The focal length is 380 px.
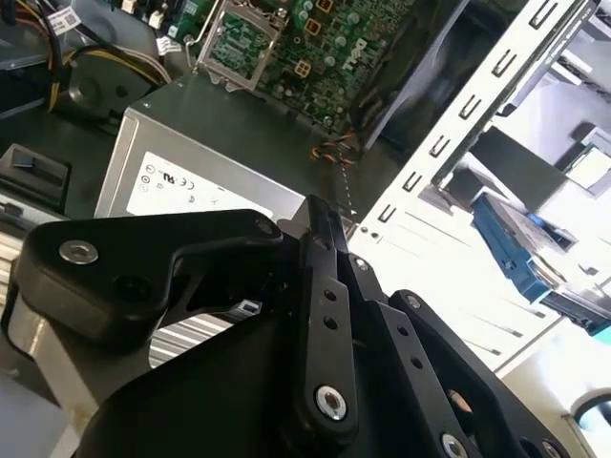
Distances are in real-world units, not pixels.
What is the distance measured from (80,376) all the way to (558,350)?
84.16 inches

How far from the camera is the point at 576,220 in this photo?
0.24 m

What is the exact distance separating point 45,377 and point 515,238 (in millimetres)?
317

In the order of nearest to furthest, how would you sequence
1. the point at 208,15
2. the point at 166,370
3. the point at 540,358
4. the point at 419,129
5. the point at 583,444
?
the point at 166,370, the point at 419,129, the point at 208,15, the point at 540,358, the point at 583,444

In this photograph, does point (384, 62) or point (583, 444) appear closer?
point (384, 62)

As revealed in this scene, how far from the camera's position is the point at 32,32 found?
28.8 centimetres

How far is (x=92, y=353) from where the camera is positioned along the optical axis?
65 millimetres

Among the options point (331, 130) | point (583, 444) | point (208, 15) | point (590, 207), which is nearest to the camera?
point (590, 207)

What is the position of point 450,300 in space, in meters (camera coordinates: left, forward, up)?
(-0.180, 0.466, -0.089)

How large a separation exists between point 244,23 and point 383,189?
0.19 meters

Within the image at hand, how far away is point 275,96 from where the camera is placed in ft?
1.08

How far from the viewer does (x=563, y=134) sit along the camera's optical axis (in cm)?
34.8

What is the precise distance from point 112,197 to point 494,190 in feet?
1.03

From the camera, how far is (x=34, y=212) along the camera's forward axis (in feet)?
0.71

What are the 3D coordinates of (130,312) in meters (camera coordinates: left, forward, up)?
(0.030, 0.065, -0.014)

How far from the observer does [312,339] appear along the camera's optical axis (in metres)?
0.07

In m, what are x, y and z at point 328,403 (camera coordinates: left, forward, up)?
(-0.004, 0.062, -0.029)

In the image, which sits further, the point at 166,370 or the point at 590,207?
the point at 590,207

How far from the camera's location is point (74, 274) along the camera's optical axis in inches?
2.59

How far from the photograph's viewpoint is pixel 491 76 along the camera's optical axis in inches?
6.66

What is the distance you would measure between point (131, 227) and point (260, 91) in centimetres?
26.9

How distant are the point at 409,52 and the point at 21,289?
218 millimetres

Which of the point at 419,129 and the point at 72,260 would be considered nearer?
the point at 72,260
